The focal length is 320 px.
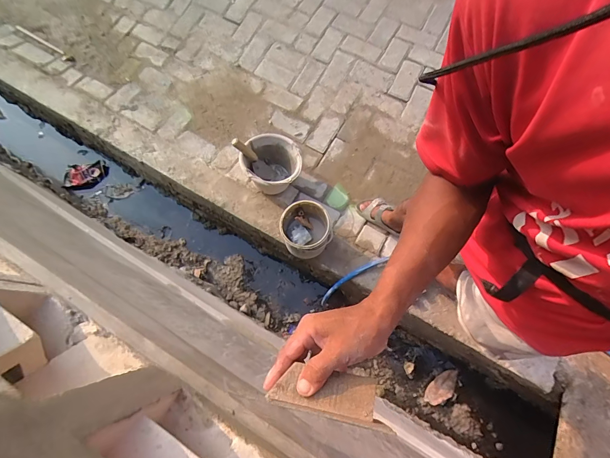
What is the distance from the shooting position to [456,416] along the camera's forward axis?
1.343m

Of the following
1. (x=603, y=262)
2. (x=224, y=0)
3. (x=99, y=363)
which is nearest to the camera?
(x=603, y=262)

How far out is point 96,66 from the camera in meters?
1.499

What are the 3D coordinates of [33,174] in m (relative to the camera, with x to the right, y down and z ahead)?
(-1.356, -0.274, 1.595)

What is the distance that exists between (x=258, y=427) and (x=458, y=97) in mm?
399

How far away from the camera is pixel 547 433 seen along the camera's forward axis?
4.297 ft

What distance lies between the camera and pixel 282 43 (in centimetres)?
146.2

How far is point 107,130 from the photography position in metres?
1.385

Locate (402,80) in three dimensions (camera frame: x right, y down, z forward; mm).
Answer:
(431, -658, 1416)

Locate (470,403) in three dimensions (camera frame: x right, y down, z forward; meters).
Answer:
(0.704, 0.744, 1.365)

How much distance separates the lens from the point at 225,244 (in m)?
1.590

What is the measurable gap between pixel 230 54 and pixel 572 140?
1.550 m

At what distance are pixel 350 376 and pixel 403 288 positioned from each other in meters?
0.109

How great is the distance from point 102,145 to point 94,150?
20.5 centimetres

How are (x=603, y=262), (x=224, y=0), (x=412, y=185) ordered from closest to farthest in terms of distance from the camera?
1. (x=603, y=262)
2. (x=412, y=185)
3. (x=224, y=0)

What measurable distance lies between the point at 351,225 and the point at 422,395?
80.0 cm

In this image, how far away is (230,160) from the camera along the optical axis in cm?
135.4

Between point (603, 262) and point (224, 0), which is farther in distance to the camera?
point (224, 0)

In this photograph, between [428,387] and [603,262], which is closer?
[603,262]

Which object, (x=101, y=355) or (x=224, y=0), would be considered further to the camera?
(x=224, y=0)

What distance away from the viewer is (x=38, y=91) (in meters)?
1.436

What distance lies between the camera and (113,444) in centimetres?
25.2

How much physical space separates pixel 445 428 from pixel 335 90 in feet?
4.933
